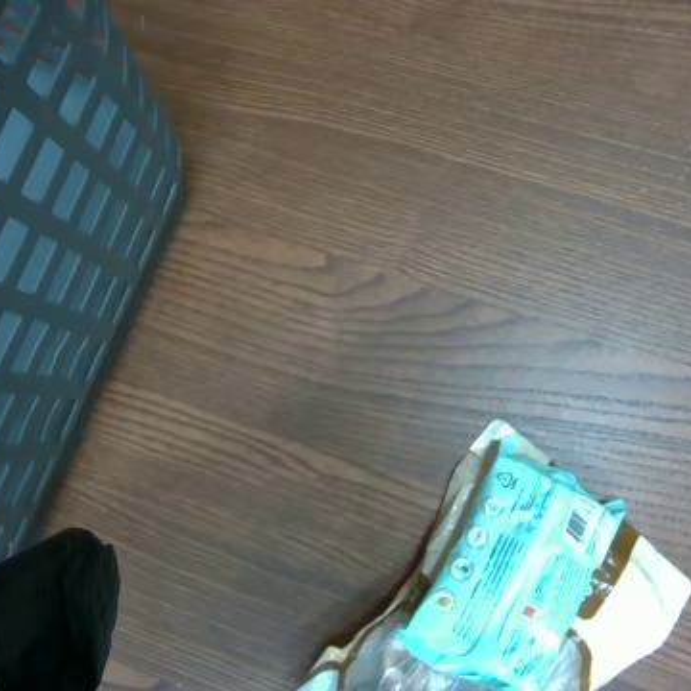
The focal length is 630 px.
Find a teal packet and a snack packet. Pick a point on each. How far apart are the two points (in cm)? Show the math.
Teal packet: at (492, 620), depth ≈ 33.0 cm
Snack packet: at (544, 595), depth ≈ 33.2 cm
Gap in the image plane ≈ 3.1 cm
Depth gap = 33.2 − 33.0 = 0.2 cm
Straight-line distance = √(gap in the image plane² + depth gap²) = √(3.1² + 0.2²) = 3.1 cm
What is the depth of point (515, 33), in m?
0.435
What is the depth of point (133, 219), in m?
0.340
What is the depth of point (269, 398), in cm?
40.3
